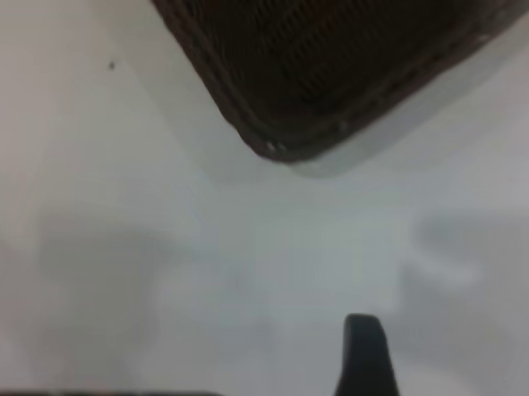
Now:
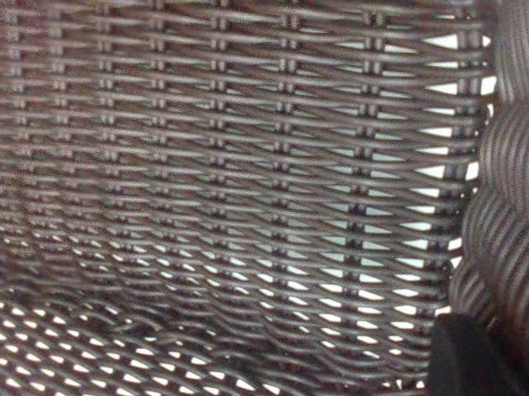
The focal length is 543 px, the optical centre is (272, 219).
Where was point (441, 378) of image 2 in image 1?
on the gripper
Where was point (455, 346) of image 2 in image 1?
on the gripper
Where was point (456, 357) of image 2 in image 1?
on the gripper
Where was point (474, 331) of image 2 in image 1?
on the gripper
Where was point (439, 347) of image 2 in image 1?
on the gripper
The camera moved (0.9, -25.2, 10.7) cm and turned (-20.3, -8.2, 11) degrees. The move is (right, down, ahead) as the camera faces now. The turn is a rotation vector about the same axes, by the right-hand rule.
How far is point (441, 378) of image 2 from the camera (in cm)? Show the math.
Match in image 1: it moves with the camera, so can't triangulate
Depth by eye ≈ 11.2 cm
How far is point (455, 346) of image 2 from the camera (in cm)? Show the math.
Match in image 1: it moves with the camera, so can't triangulate
Depth by eye ≈ 10.7 cm
